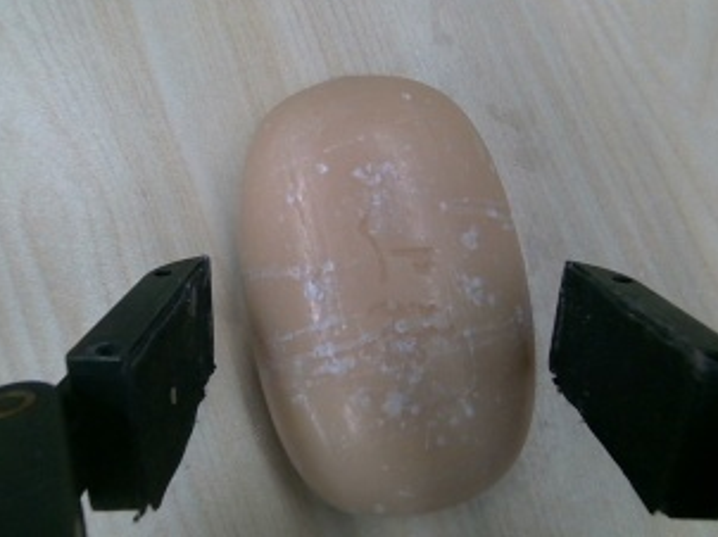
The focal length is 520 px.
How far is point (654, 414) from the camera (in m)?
0.069
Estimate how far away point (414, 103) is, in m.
0.106
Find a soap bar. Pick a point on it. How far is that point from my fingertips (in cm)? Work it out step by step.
Where the fingertips would meet: at (372, 281), depth ≈ 11.2 cm
Soap bar: at (386, 291), depth ≈ 9.7 cm
Forward = object depth − fingertip depth = 9.7 − 11.2 = -1.5 cm
Right of the fingertips ≈ 0.1 cm
Down from the fingertips ≈ 0.1 cm
Total distance = √(forward² + right² + down²) = √((-1.5)² + 0.1² + 0.1²) = 1.5 cm
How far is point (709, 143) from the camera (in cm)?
13.4
